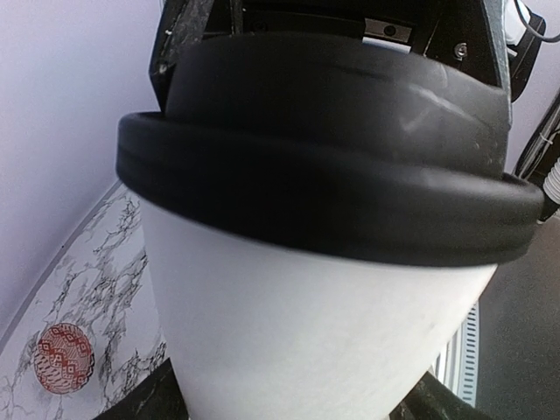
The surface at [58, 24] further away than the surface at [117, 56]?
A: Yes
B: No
B: No
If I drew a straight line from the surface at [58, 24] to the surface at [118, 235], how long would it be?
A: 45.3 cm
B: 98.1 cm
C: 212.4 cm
A: 45.3 cm
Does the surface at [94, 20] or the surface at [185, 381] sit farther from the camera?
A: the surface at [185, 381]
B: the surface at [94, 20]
B: the surface at [94, 20]
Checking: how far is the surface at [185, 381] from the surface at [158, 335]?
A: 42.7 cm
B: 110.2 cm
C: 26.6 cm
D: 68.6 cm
A: 42.7 cm
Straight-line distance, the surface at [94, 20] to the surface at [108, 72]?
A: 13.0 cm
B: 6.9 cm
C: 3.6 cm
A: 13.0 cm
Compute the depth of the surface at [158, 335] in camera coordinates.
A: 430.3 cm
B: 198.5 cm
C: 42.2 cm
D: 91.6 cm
C: 42.2 cm
